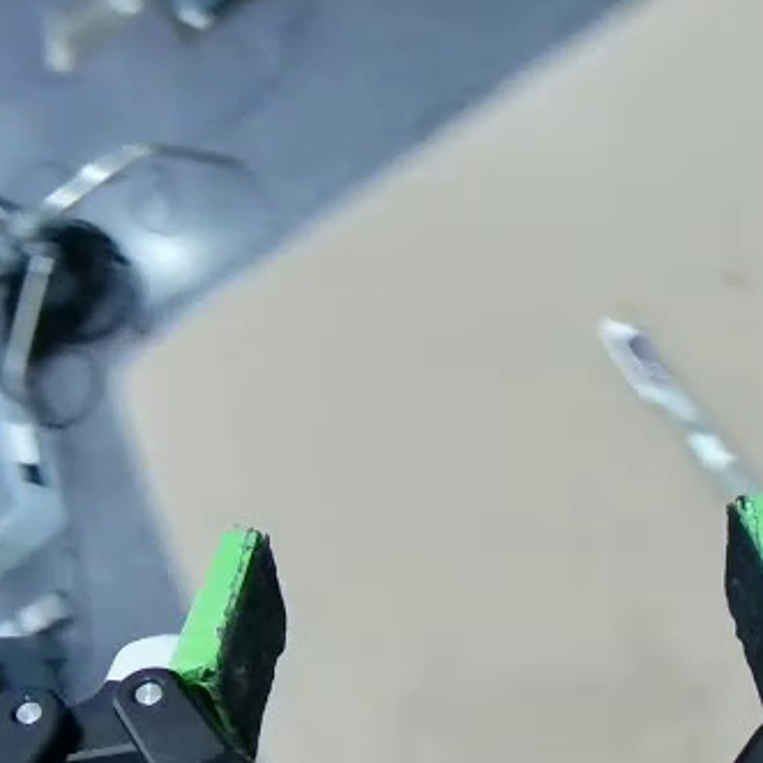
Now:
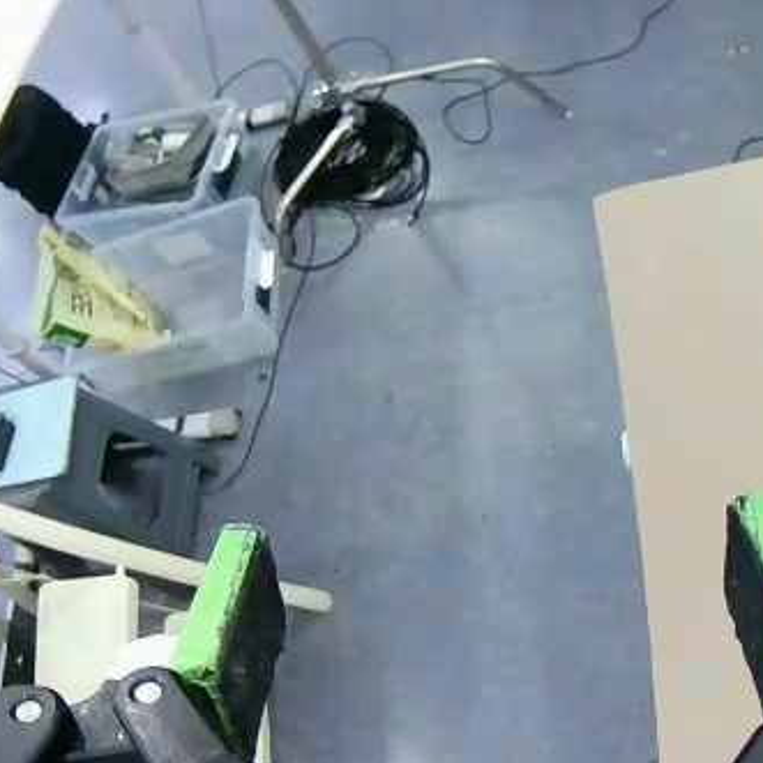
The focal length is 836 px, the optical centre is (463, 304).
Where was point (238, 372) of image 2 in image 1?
[45, 553]
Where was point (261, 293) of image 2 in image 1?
[29, 471]
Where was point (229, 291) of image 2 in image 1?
[6, 475]
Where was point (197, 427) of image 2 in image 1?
[32, 622]
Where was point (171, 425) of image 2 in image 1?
[8, 629]
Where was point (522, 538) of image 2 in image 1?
hidden
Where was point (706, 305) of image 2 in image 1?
[250, 480]
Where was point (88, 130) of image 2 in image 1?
out of view
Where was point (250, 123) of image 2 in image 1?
out of view
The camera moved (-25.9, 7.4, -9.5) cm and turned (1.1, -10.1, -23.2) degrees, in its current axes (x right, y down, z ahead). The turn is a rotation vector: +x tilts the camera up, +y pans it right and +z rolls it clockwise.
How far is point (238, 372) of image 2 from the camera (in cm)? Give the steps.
Same point in image 1: (45, 553)
Lens distortion: too large to triangulate
Depth ≈ 185.3 cm
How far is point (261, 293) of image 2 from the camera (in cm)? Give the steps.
Same point in image 1: (29, 471)
Lens distortion: too large to triangulate
Depth ≈ 183.7 cm
